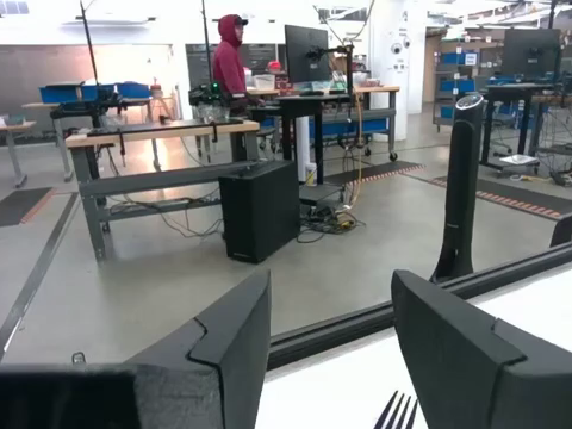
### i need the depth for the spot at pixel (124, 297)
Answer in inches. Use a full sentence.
In this image, the depth of the spot at pixel (124, 297) is roughly 85.9 inches.

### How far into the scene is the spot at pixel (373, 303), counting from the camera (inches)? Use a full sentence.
The z-distance from the camera to the spot at pixel (373, 303) is 77.5 inches.

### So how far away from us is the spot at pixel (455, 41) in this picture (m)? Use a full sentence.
From where the picture was taken, the spot at pixel (455, 41) is about 5.286 metres away.

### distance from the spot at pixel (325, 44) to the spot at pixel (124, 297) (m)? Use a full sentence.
The distance from the spot at pixel (325, 44) to the spot at pixel (124, 297) is 2.488 metres.

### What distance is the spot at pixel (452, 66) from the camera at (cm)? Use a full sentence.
Measured from the camera, the spot at pixel (452, 66) is 530.5 centimetres away.

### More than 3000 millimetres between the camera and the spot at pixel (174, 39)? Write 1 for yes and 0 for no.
1

